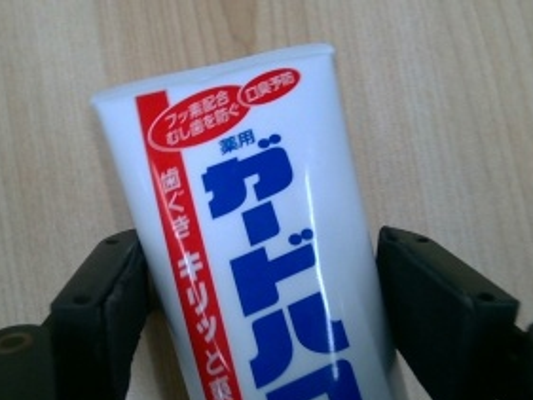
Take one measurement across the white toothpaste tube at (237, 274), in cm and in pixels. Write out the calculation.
Physical span ≈ 4.3 cm
Edge pixels: (157, 291), (371, 246)
Apparent span = √((371 − 157)² + (291 − 246)²) = 219 px
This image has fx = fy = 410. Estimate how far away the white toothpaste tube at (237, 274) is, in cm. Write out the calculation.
Depth = focal length × physical span / apparent span = 410 × 4.3 / 219 = 8.1 cm
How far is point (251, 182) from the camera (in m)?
0.076
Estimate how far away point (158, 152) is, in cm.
7.7
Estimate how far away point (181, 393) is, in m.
0.109
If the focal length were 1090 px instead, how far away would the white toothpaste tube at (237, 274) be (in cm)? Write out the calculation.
Depth = focal length × physical span / apparent span = 1090 × 4.3 / 219 = 21.4 cm
